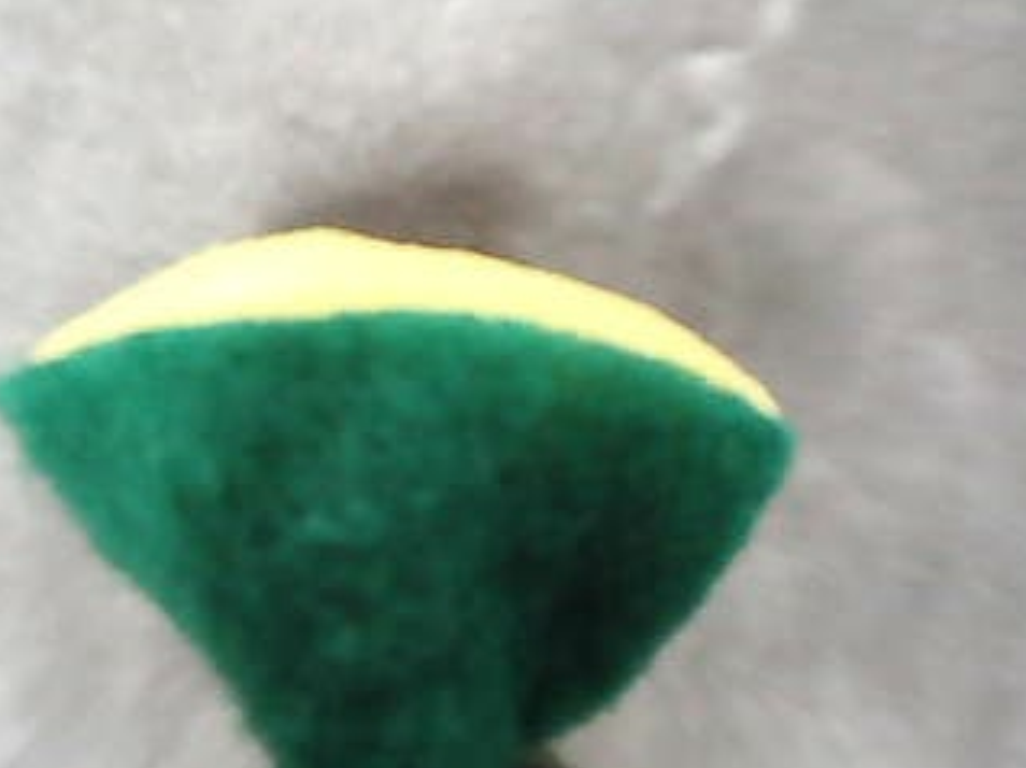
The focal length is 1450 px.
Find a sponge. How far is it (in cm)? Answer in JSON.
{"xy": [398, 524], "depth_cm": 9.9}
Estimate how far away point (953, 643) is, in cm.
14.8
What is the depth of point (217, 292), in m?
0.110
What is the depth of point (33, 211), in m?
0.146
